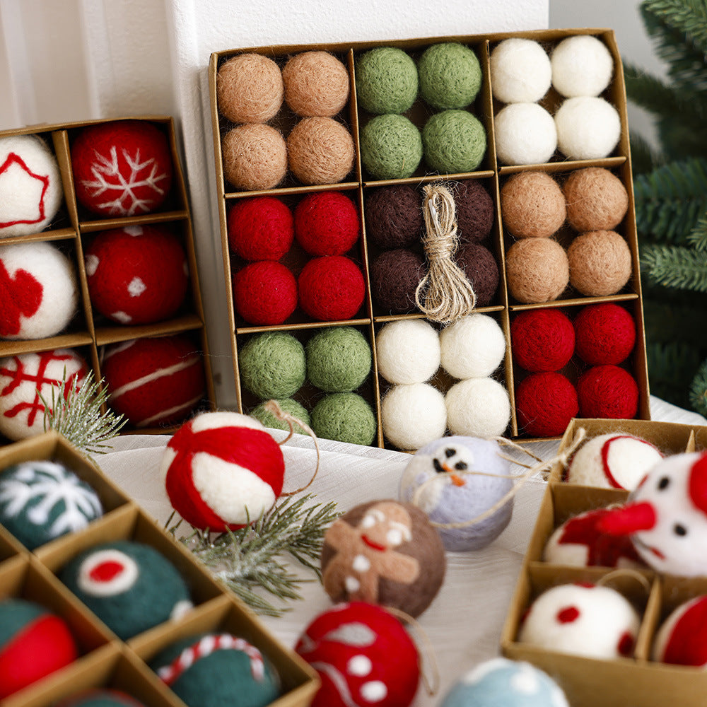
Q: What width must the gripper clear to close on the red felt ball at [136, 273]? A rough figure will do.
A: About 5 centimeters.
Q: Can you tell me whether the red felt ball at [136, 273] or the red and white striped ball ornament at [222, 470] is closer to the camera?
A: The red and white striped ball ornament.
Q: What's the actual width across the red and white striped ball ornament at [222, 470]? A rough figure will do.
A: About 4 centimeters.
